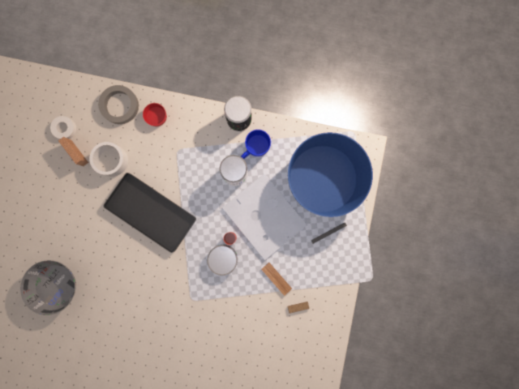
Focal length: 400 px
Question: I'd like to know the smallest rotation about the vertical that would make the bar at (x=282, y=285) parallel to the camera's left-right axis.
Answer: 49°

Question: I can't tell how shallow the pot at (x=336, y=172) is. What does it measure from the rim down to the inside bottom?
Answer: 112 mm

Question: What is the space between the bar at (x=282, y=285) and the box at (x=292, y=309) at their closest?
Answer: 31 mm

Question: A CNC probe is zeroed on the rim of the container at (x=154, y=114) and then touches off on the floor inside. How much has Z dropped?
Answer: 26 mm

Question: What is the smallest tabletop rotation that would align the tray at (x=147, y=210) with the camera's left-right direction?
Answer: 34°

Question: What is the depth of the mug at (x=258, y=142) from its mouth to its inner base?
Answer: 52 mm

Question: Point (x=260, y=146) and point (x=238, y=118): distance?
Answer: 130 mm

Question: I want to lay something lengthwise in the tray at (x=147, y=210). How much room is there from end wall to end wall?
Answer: 237 mm

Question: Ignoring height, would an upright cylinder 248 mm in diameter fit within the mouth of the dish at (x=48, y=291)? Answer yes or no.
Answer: no

